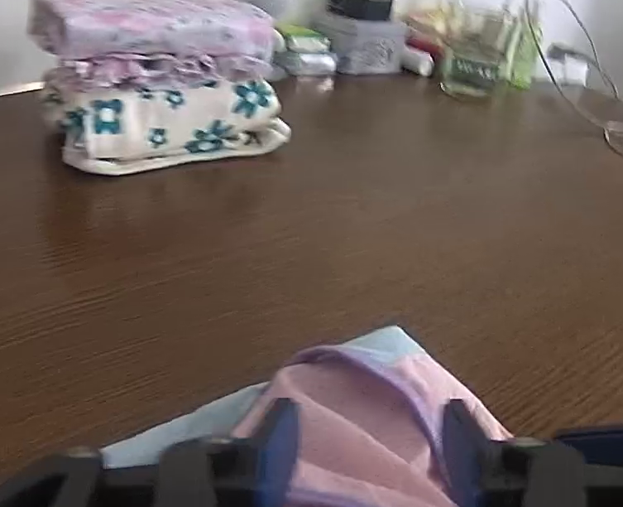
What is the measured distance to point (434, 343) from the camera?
0.295 meters

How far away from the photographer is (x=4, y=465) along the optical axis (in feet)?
0.657

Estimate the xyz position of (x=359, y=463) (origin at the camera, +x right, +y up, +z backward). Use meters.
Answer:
(0.014, -0.065, -0.184)

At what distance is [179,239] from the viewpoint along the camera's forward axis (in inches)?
13.83

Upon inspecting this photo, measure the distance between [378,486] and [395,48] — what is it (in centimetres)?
66.6

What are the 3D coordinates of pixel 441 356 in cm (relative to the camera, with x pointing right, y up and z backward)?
(6.1, -4.9, -28.6)

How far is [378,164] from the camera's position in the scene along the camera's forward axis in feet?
1.576

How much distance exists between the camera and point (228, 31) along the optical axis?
1.406 ft

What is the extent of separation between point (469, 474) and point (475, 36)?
70.2cm

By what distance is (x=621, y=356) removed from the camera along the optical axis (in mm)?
299

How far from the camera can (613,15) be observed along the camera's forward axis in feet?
3.727

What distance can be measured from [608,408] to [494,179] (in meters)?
0.264

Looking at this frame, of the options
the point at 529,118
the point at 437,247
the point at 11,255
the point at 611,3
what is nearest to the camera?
the point at 11,255

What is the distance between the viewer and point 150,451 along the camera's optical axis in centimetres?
20.2

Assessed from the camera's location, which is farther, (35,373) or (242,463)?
(35,373)

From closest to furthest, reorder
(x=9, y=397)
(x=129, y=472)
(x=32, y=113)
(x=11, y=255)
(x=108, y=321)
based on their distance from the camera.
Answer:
(x=129, y=472) → (x=9, y=397) → (x=108, y=321) → (x=11, y=255) → (x=32, y=113)

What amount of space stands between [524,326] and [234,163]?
0.803 feet

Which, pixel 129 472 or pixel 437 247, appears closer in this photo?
pixel 129 472

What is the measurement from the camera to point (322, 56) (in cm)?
69.1

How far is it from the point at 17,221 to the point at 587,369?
1.100 ft

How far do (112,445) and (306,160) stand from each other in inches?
11.81

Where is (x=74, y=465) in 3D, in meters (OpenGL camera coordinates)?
(-0.039, -0.033, -0.090)

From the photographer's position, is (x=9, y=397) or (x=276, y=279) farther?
(x=276, y=279)
